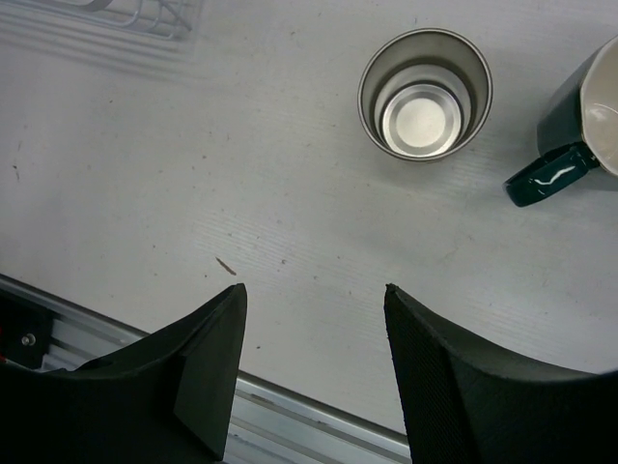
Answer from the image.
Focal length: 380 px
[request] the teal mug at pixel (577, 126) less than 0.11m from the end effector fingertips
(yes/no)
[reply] No.
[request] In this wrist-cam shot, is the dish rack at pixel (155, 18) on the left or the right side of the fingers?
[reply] Left.
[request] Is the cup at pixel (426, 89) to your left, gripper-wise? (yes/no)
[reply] No.
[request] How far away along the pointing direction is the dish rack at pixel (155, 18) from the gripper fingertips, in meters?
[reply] 0.298m.
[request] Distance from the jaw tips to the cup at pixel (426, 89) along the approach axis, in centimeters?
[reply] 19.6cm.
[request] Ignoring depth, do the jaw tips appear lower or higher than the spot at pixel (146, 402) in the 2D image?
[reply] Higher.
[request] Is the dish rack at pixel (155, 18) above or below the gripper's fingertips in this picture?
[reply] Above.
